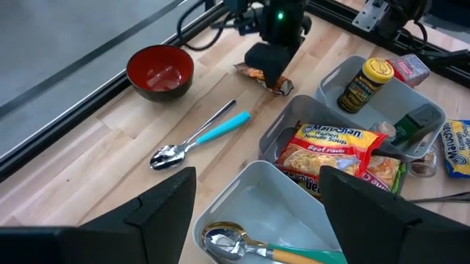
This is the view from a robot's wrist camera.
### How far must I translate sideways so my jaws align with the yellow-lidded jar?
right: 0.211m

### Would the gripper have to move left or right to meet the ramen pack?
right

### Give the along-axis distance from the fingertip plane to the yellow-lidded jar.
0.324m

